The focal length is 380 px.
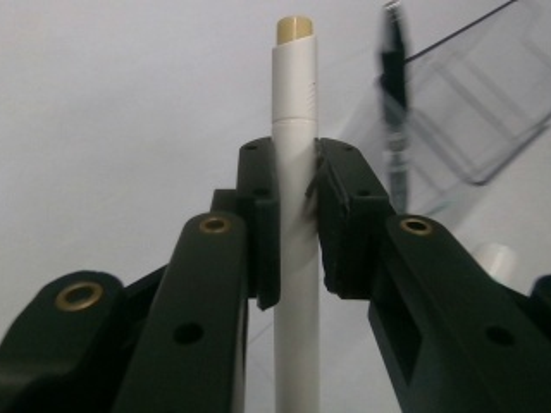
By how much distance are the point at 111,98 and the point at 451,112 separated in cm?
25.9

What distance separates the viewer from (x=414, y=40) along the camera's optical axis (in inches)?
13.16

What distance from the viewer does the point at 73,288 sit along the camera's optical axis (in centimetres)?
6.4

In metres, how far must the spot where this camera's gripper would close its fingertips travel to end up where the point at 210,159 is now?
0.141

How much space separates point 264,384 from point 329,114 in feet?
0.613

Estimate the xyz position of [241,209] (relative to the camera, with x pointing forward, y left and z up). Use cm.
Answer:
(8.7, 0.8, -0.1)

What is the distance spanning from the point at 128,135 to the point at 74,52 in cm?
7.5

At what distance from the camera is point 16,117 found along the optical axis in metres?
0.221

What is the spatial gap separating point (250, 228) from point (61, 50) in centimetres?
24.0

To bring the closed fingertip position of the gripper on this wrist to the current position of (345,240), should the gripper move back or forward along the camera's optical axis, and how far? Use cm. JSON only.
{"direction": "back", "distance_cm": 2.2}

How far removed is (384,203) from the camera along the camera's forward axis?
0.085 meters

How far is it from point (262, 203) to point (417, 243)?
1.32 inches

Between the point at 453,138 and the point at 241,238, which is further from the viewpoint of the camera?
the point at 453,138

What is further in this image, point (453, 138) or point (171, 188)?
point (453, 138)

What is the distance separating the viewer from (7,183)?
0.671 ft

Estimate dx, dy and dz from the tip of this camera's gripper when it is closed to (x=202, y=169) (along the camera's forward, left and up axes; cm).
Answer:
(12.7, 4.9, 1.9)

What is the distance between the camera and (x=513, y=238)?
0.267 m

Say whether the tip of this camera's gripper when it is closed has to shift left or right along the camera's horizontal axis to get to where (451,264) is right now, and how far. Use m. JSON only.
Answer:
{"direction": "right", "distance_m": 0.029}

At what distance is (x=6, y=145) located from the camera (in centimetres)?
21.3

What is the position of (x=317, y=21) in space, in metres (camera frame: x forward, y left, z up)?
(0.317, -0.036, 0.157)

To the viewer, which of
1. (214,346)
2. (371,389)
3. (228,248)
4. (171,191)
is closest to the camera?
(214,346)

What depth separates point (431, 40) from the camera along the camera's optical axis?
340 mm

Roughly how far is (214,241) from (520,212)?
0.281 metres

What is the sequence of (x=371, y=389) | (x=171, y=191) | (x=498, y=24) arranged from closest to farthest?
(x=371, y=389) < (x=171, y=191) < (x=498, y=24)

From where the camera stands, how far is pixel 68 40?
9.93 inches

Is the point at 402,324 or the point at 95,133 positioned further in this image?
the point at 95,133

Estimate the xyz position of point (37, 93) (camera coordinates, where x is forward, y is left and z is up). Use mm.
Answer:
(231, 150, 71)
